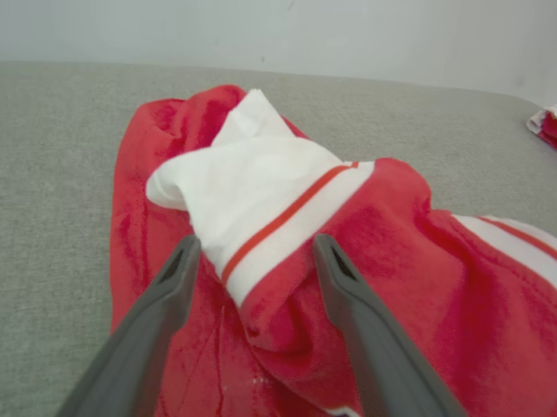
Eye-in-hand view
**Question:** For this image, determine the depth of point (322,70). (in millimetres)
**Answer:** 613 mm

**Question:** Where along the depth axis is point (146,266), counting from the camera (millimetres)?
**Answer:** 124 mm

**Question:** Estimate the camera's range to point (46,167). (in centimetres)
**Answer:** 15.1 cm

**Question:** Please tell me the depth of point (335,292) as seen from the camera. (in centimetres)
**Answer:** 8.3 cm

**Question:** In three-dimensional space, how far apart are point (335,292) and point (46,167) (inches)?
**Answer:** 6.7 in

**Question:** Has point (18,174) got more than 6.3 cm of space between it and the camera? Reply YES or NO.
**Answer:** YES

